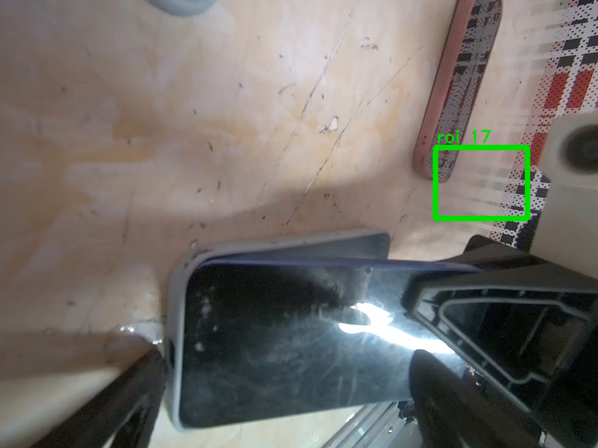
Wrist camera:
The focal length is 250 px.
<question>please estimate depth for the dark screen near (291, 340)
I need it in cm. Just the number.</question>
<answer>10.6</answer>
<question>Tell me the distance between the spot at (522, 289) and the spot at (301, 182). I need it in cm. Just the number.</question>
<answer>11.0</answer>
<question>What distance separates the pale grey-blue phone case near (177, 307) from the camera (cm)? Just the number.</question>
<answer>8.8</answer>
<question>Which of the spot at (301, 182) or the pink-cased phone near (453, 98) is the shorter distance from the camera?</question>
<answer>spot at (301, 182)</answer>
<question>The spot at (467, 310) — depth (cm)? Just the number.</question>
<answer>13.1</answer>
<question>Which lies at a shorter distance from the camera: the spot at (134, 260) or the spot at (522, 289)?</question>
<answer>spot at (134, 260)</answer>
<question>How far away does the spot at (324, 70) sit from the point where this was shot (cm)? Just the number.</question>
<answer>11.7</answer>
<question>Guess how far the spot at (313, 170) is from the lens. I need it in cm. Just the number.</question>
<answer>12.8</answer>
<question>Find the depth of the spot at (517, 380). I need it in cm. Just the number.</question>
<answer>12.4</answer>
